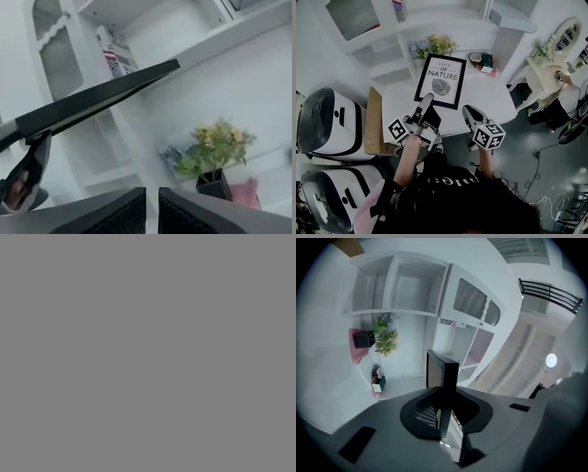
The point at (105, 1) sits 53.0 centimeters from the camera.
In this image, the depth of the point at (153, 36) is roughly 68.8 centimeters.
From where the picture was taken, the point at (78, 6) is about 55.1 centimeters away.
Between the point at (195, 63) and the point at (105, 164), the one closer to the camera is the point at (195, 63).
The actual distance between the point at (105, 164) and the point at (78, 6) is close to 68.7 centimeters.
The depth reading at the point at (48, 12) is 59.1 centimeters.
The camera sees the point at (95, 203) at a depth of 8.8 centimeters.
